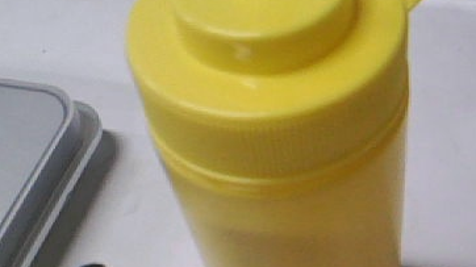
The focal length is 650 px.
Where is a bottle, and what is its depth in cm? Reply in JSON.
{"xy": [268, 37], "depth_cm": 11.9}
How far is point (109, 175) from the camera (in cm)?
31.6
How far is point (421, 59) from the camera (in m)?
0.357
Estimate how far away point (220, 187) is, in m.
0.136
